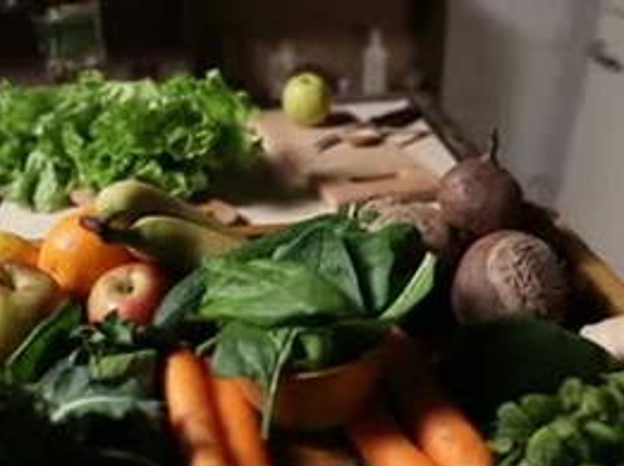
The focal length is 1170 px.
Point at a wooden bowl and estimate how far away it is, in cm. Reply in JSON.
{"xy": [323, 393], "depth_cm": 68.9}
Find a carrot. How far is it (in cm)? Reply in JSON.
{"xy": [199, 433], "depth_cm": 69.6}
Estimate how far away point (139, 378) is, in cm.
72.7
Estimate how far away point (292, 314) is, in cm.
66.5
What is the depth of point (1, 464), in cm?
60.4
